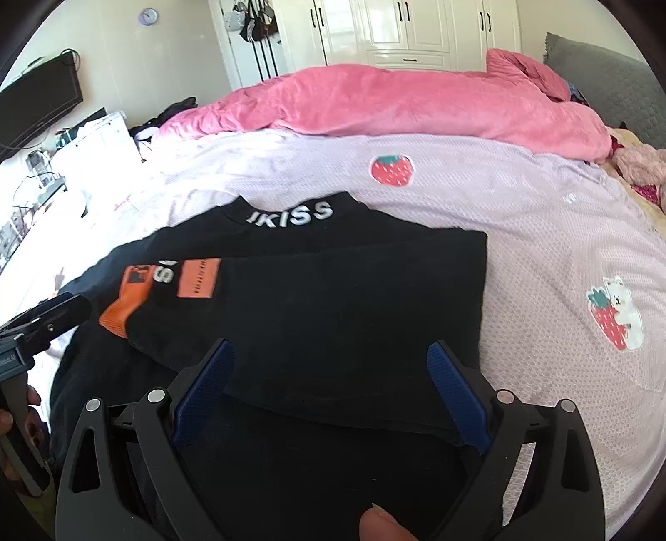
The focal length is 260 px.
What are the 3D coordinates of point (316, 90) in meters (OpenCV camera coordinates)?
(-0.029, -0.384, 0.436)

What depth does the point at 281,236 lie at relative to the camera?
24.9cm

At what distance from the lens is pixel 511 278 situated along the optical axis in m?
0.179

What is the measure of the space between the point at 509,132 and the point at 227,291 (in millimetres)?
490

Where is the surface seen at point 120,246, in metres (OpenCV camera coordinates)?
(-0.320, -0.041, 0.289)

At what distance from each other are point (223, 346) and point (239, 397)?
64mm

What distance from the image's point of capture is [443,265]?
184 millimetres

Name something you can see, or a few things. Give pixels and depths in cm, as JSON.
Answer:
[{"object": "sweatshirt", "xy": [354, 300], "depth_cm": 18.4}, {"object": "lilac sheet", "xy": [520, 232], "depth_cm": 20.7}]

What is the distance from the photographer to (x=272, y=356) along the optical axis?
0.159 metres

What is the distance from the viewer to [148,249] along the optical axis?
10.74 inches

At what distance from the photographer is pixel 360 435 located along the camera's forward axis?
0.397 ft

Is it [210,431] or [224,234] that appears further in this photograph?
[224,234]

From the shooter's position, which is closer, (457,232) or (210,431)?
(210,431)

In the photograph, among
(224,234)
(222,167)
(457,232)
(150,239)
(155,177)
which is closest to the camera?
(457,232)

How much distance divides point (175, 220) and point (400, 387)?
0.367 m

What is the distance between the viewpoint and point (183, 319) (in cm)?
19.6

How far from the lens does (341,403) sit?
13.4cm

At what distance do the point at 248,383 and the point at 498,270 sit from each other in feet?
0.707
